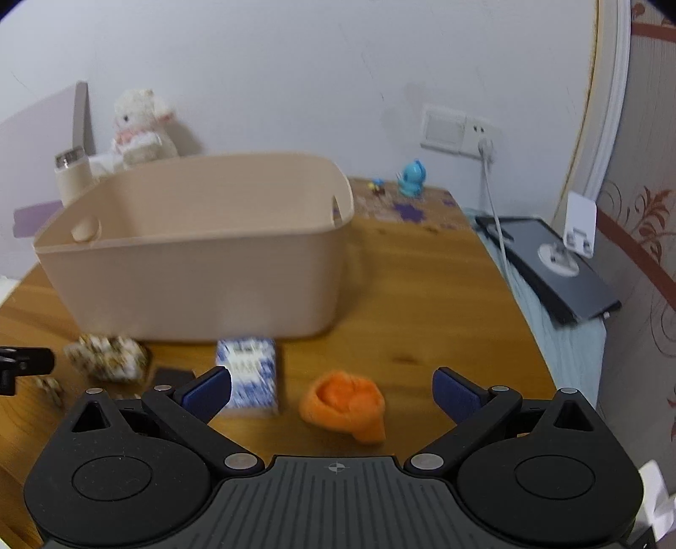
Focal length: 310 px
the dark tablet seen at (563, 294) depth (from camera) (cm): 45
3D distance between the spot at pixel (489, 293) and the blue-white box seen at (249, 371) (cm): 29
closer to camera (the spot at pixel (502, 214) vs the blue figurine seen at (412, 177)): blue figurine seen at (412, 177)
camera depth of the blue-white box seen at (249, 371) (cm): 23
estimated depth of the spot at pixel (584, 229) (cm): 43
